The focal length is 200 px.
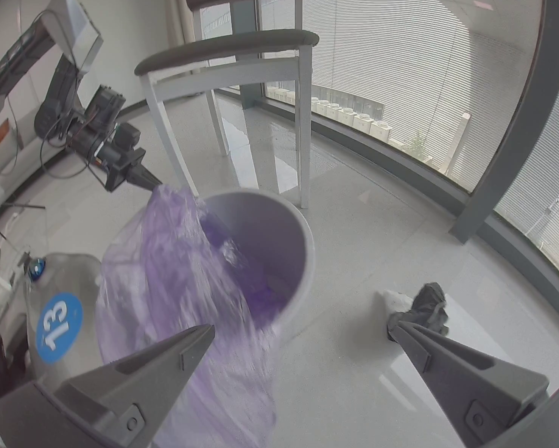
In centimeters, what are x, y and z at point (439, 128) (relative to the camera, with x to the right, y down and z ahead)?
(50.1, -31.2, 46.4)

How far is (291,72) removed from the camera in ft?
1.05

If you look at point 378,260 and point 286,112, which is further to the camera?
point 286,112

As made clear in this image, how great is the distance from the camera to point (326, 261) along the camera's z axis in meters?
0.46

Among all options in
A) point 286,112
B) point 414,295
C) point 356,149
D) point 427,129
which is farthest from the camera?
point 286,112

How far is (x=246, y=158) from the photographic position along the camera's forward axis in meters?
0.80

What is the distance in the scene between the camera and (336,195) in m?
0.60

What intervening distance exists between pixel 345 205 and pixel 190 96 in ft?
7.57

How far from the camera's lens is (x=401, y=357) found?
29.5cm

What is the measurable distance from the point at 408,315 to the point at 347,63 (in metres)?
0.91

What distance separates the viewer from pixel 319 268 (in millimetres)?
460

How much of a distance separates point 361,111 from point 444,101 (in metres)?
0.36

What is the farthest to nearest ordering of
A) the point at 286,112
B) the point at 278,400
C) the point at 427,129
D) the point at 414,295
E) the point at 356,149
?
the point at 286,112 → the point at 356,149 → the point at 427,129 → the point at 414,295 → the point at 278,400

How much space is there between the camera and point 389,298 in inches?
13.91

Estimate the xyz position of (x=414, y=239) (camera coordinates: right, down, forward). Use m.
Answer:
(0.374, 0.041, 0.464)

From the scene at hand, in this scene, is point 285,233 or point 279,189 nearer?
point 285,233

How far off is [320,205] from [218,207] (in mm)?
353

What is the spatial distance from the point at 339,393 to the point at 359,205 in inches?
19.05

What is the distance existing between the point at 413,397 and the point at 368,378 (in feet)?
0.34

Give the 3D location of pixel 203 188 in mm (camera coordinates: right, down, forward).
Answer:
(-281, -131, 699)

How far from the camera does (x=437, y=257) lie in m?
0.42

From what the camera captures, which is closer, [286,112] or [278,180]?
[278,180]

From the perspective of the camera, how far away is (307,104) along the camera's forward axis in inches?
14.40
